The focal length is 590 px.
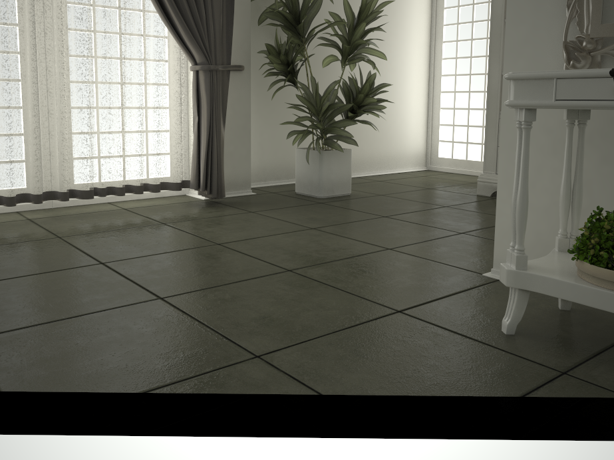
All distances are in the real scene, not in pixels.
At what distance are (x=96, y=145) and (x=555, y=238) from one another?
2760 mm

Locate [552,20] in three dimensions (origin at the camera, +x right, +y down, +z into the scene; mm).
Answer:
(906, -772, 2109)

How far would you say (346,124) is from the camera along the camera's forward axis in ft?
13.8

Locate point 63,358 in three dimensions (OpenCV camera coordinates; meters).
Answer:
(-0.67, 0.35, 1.66)

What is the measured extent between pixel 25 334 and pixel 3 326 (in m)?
0.12

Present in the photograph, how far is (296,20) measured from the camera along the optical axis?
4023 millimetres

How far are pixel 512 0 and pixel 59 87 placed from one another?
2.57m

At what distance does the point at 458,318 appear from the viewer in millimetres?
1995

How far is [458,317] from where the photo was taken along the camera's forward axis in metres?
2.00

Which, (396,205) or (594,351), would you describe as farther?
(396,205)

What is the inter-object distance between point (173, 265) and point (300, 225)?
1.01m

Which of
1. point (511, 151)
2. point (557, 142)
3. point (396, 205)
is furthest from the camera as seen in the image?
point (396, 205)

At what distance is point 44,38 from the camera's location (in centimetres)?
338

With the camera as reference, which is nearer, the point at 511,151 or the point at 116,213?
the point at 511,151

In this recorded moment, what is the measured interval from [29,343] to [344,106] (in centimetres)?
288

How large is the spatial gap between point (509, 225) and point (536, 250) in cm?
14

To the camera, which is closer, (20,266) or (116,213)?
(20,266)

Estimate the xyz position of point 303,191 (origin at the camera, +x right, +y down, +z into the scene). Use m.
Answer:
(-0.03, -0.30, 4.51)

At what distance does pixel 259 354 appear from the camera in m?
1.70

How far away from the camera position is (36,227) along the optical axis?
3282mm

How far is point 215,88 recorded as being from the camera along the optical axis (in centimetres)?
387

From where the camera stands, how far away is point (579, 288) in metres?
1.67

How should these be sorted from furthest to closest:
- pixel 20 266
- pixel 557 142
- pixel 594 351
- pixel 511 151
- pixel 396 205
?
pixel 396 205 → pixel 20 266 → pixel 511 151 → pixel 557 142 → pixel 594 351
